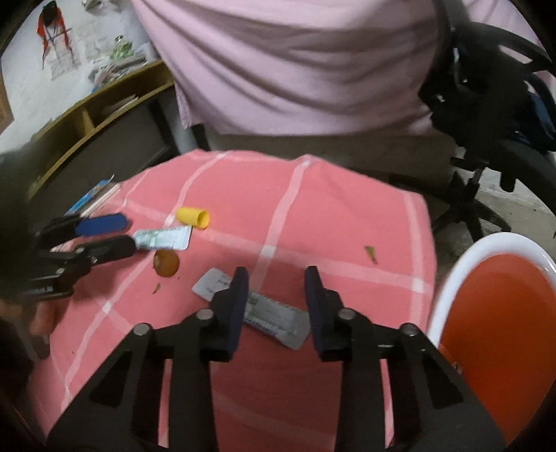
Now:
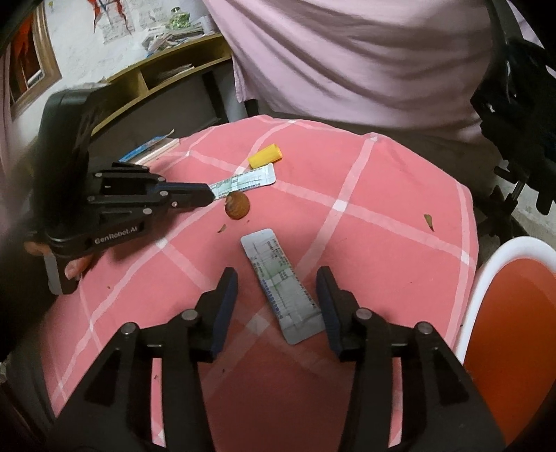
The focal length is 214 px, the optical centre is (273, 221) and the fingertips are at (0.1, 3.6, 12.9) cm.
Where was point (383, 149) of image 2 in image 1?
[315, 175]
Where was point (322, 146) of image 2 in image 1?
[250, 181]
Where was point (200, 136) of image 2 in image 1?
[136, 181]
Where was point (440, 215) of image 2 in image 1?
[385, 243]
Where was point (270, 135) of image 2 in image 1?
[198, 175]
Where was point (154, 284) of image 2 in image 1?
[107, 350]
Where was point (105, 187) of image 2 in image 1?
[45, 245]
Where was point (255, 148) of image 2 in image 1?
[183, 193]
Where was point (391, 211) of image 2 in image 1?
[326, 249]
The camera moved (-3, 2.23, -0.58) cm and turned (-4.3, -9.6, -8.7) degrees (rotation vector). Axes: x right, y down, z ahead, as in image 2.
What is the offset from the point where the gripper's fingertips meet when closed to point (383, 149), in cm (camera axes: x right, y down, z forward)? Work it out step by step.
Same point in image 1: (315, 175)
Lens distortion: too large to triangulate
Depth by eye: about 16.9 cm
Right of the camera: about 10.0 cm
Down from the camera: about -6.6 cm
From the fingertips = (right, down, depth) - fingertips = (10.0, -6.6, 16.9) - (0.1, 3.6, 12.9) = (9.9, -10.2, 4.0) cm
Between the fingers? no
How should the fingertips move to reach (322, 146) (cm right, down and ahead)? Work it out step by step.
Same point in image 1: (250, 181)
Lens distortion: too large to triangulate
Depth by eye: about 19.2 cm
Right of the camera: about 4.7 cm
Down from the camera: about -7.2 cm
From the fingertips = (right, down, depth) - fingertips = (4.7, -7.2, 19.2) - (0.1, 3.6, 12.9) = (4.6, -10.8, 6.3) cm
Between the fingers? no
